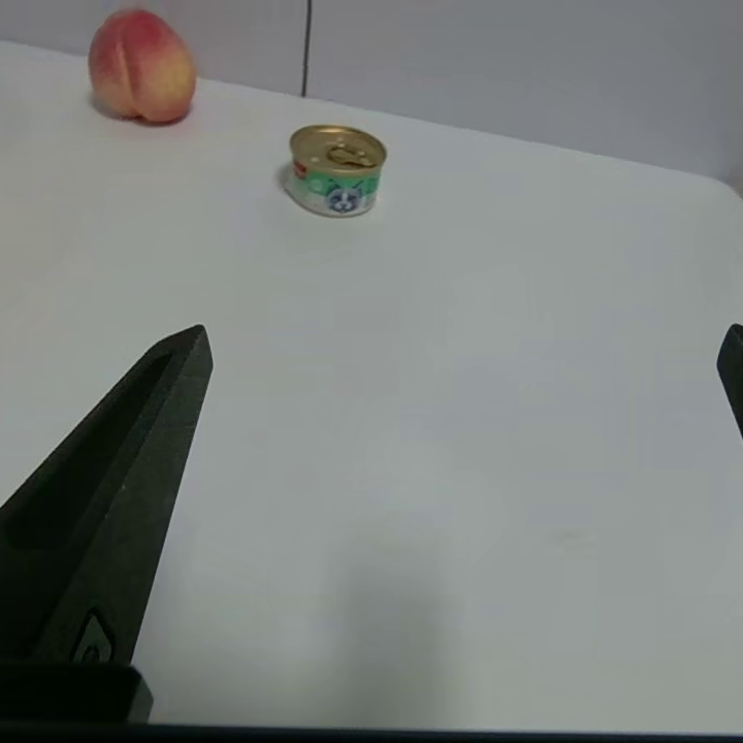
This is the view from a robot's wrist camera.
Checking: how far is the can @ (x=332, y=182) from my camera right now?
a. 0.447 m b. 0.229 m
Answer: a
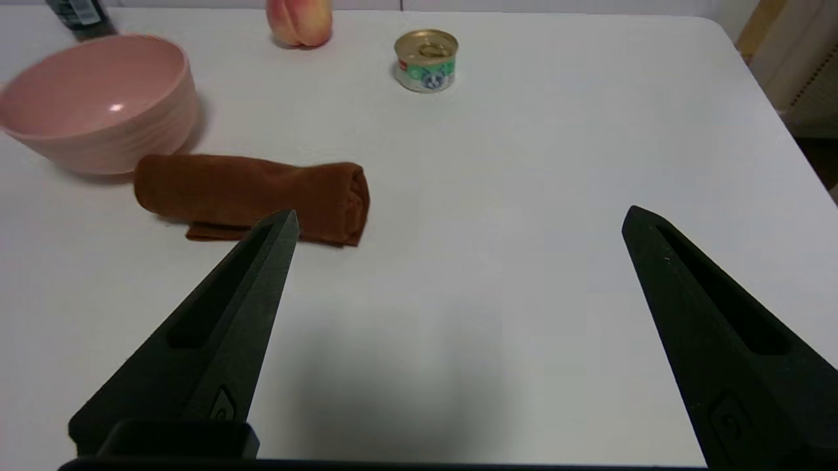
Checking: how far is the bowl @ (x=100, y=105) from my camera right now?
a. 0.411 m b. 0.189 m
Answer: a
